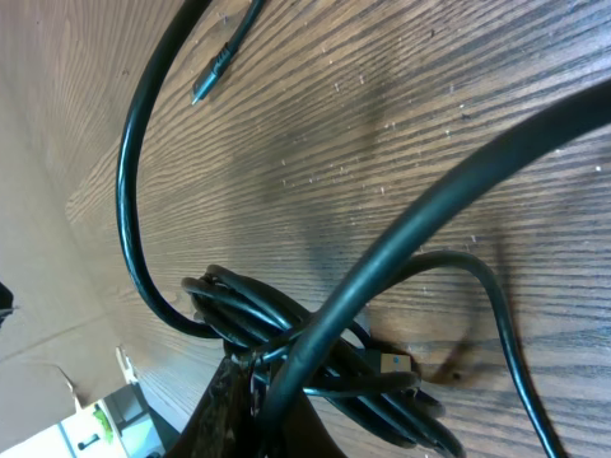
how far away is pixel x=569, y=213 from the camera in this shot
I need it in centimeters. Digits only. 12.4
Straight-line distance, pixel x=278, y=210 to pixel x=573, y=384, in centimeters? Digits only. 14.6
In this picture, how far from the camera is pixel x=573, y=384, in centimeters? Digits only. 14.2
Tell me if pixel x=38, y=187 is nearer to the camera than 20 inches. no
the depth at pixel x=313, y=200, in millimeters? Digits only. 202
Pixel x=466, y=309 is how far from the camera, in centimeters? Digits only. 16.1
